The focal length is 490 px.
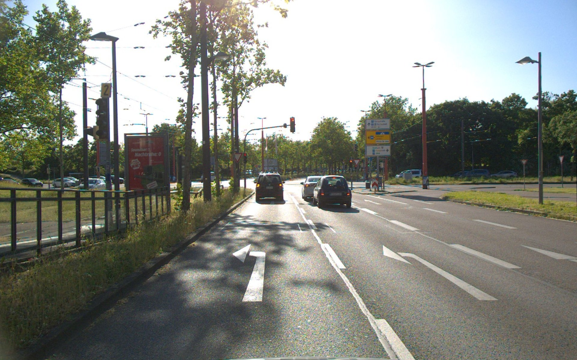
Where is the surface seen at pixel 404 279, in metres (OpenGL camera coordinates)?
(1.71, -1.50, -7.42)

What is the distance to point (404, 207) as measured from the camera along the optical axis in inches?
938

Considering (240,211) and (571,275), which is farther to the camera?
(240,211)

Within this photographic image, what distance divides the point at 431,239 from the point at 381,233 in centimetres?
150

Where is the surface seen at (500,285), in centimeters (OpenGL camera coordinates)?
(299, -150, -700)

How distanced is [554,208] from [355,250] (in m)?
12.1

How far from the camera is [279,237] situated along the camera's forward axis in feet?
40.0

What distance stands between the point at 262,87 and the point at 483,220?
18357 millimetres

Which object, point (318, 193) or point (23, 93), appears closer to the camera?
point (318, 193)

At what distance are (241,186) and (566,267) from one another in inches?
1106

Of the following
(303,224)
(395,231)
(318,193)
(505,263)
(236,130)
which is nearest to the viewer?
(505,263)

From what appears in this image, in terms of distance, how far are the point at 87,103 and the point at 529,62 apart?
31369 millimetres

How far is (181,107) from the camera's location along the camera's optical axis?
47.9ft

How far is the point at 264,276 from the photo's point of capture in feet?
25.0

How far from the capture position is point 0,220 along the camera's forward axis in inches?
624

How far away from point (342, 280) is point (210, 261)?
2.71 meters

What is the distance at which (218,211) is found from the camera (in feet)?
62.1

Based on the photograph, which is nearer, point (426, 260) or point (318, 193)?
point (426, 260)

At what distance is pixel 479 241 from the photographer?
11.7 meters

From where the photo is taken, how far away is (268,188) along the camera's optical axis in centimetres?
2956

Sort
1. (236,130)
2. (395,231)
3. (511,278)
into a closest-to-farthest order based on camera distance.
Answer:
(511,278) < (395,231) < (236,130)

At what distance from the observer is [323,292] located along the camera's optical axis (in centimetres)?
655

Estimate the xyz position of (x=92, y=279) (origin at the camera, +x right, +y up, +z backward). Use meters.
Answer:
(-2.43, -1.19, -5.87)
